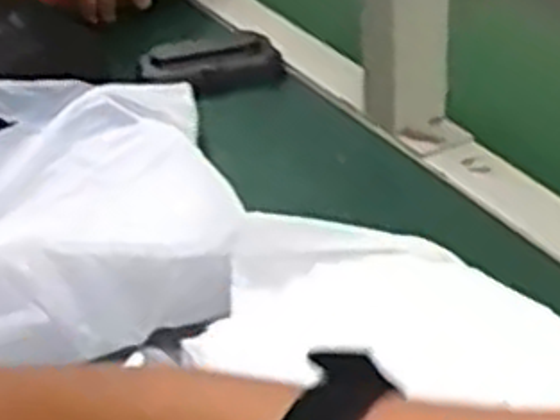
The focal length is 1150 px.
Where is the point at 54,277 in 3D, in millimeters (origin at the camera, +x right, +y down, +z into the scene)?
(-123, 37, 618)

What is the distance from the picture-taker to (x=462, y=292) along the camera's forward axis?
59.8 centimetres

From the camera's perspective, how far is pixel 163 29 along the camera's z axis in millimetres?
956

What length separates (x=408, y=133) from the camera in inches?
30.76

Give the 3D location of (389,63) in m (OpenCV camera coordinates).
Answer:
(0.071, -0.096, 0.771)

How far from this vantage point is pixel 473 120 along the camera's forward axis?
3.564 feet

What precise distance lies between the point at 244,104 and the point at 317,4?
3.823ft

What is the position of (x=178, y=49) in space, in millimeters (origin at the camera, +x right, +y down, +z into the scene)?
(-80, -126, 904)

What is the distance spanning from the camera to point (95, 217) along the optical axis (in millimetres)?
680

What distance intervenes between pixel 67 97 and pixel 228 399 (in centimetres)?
50.3

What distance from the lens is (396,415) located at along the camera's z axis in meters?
0.32

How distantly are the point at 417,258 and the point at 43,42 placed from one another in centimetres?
49.1

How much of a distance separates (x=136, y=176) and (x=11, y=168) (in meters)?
0.09

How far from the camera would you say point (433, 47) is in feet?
2.54

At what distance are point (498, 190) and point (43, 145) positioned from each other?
290mm

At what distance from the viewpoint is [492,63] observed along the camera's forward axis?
3.540 feet

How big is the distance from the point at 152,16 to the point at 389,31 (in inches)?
11.38

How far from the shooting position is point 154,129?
2.490ft
